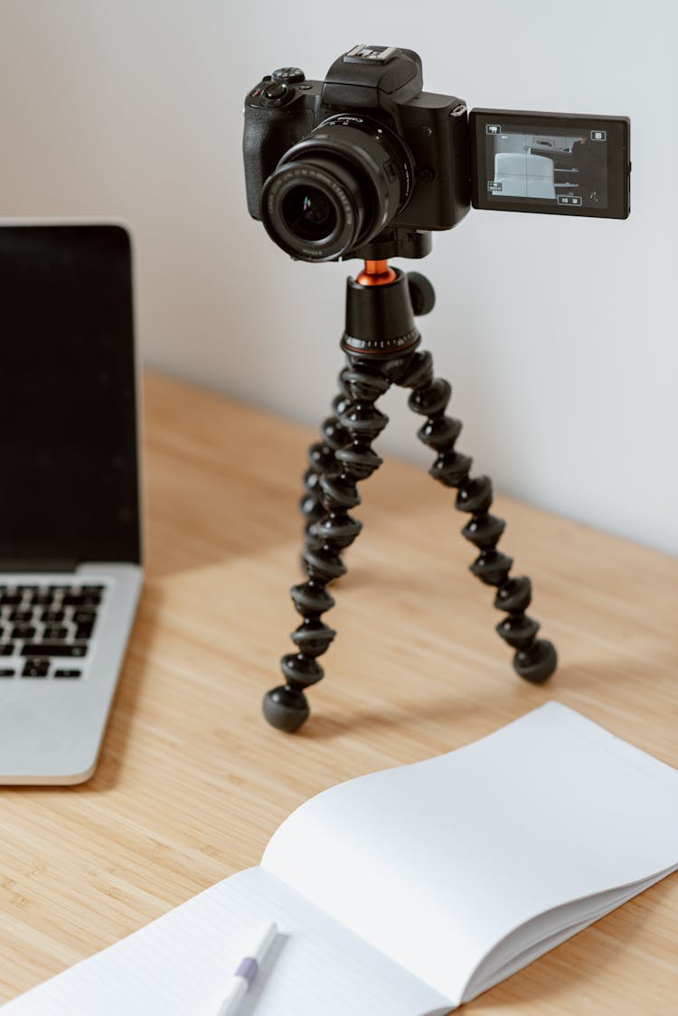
- depth reading for the tripod leg segment at x=331, y=540: 106.0 cm
- the tripod z-depth: 104.9 cm
- front-most of the laptop key at x=53, y=649, the lens barrel: The lens barrel
- farther item, the spot at pixel x=27, y=186 vs the camera: The spot at pixel x=27, y=186
- lens-to-camera screen display distance: 96.2 cm
- further back: the spot at pixel x=135, y=175 or the spot at pixel x=395, y=328: The spot at pixel x=135, y=175
- the spot at pixel x=257, y=120 observed depth: 100.2 cm
- Euclidean distance the spot at pixel x=395, y=328 to the lens barrel at x=335, y=189: 11.4 cm
